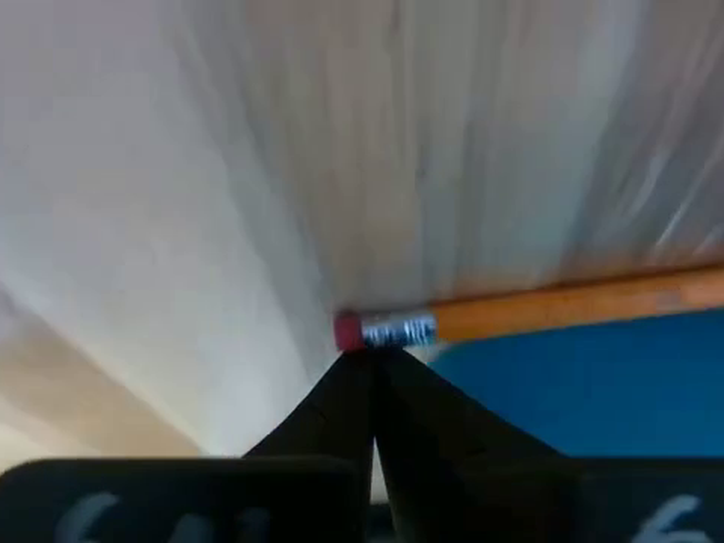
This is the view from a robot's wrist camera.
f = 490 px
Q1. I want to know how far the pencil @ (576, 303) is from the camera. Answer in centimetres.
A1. 9.5 centimetres

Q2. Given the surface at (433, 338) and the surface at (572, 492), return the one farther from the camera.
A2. the surface at (433, 338)

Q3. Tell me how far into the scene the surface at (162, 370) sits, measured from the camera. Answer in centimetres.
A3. 10.3 centimetres

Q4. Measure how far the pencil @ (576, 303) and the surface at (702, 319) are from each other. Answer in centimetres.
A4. 3.7 centimetres

